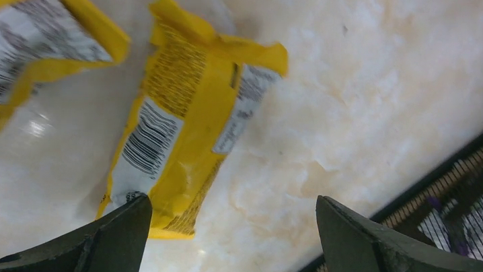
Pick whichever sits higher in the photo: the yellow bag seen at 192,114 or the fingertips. The yellow bag seen at 192,114 is higher in the photo.
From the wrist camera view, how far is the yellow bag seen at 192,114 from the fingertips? Around 5.5 centimetres to the yellow bag seen at 192,114.
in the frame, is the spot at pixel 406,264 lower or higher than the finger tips The spot at pixel 406,264 is lower in the frame.
